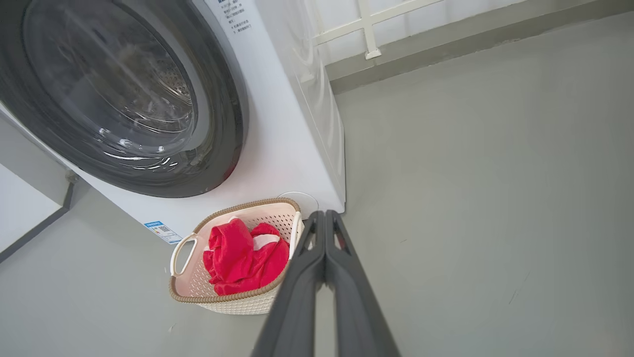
the spot at (144, 126) vs the spot at (405, 74) farther: spot at (405, 74)
the spot at (304, 167) z distance from camera (inches): 21.0
depth to the spot at (394, 59) (inches): 43.1
distant one of the spot at (293, 20), the spot at (76, 338): spot at (76, 338)
est. distance the spot at (293, 20) to the spot at (76, 338) (inches): 42.0
distance from the spot at (304, 167) to the spot at (405, 74) (inches): 33.3
